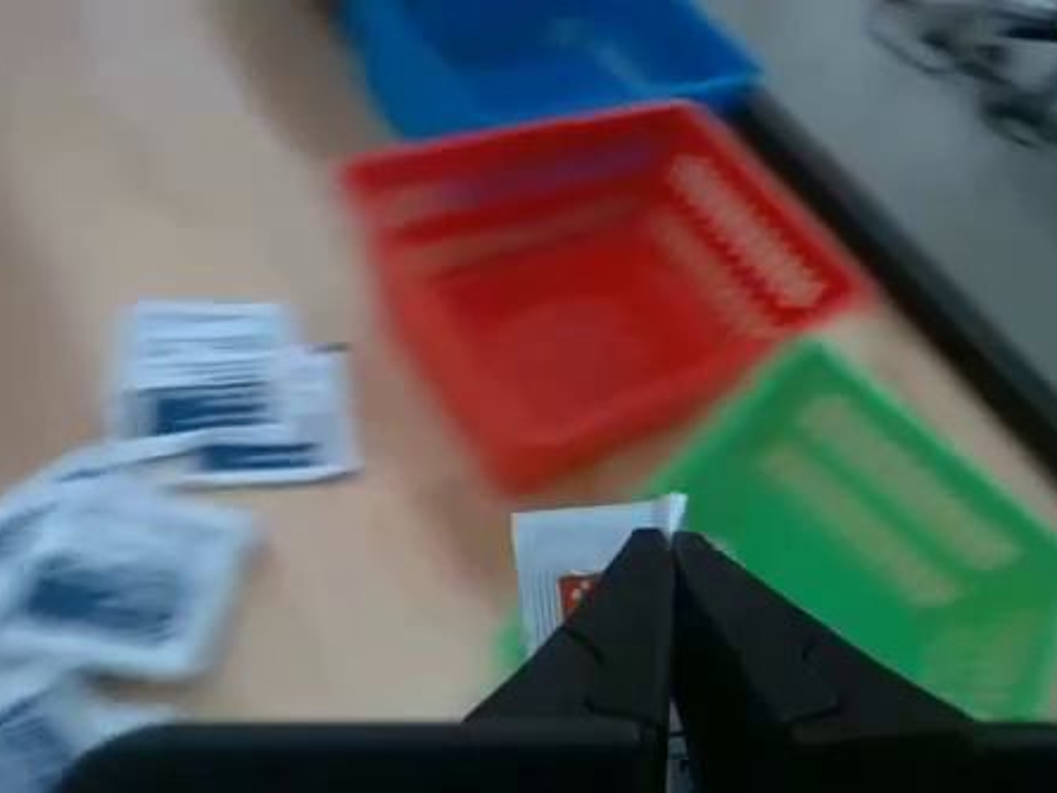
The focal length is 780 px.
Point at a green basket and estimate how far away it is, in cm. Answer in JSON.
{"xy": [839, 499], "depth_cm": 26.7}
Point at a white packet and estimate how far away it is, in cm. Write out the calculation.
Location: (122, 604)
Edge pixels: (99, 670), (149, 486)
Size in pixels = √((149 - 99)² + (670 - 486)²) = 191 px
Actual size ≈ 5.1 cm
Depth = focal length · actual size / size in pixels = 780 · 5.1 / 191 = 20.8 cm
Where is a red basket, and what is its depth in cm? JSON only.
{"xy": [602, 259], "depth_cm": 32.3}
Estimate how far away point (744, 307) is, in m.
0.307
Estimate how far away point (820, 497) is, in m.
0.271
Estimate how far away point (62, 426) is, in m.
0.219
